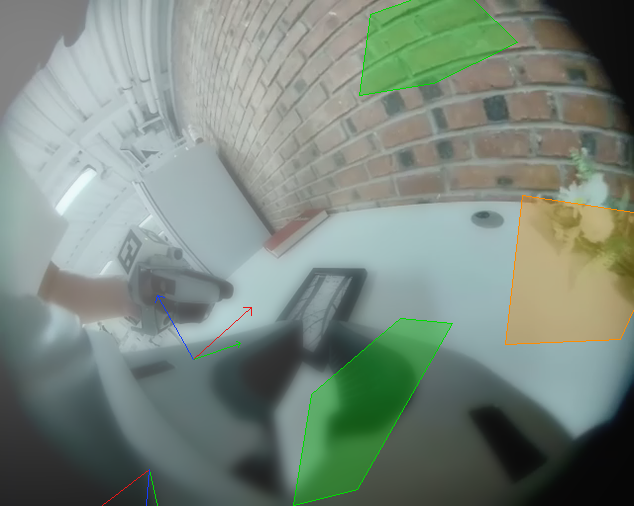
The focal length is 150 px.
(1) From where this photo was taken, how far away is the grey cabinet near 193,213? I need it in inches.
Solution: About 29.6 inches.
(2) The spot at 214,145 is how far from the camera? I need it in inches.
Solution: About 34.5 inches.
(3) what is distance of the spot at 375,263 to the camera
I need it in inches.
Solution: About 9.8 inches.
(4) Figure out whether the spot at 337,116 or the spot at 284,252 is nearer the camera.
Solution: The spot at 337,116.
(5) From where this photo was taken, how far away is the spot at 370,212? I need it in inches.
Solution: About 16.1 inches.
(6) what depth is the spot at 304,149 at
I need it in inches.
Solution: About 17.2 inches.
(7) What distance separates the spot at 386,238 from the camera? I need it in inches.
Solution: About 11.1 inches.
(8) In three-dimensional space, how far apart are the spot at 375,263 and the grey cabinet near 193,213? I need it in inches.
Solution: About 40.5 inches.
